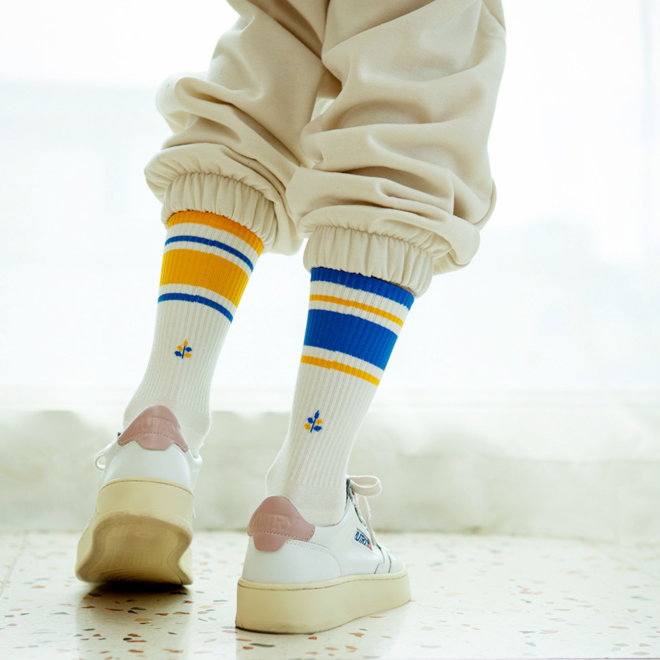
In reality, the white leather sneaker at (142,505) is 3.4 inches wide.
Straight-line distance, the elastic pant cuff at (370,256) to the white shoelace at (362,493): 10.1 inches.
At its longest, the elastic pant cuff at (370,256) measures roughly 4.5 inches.
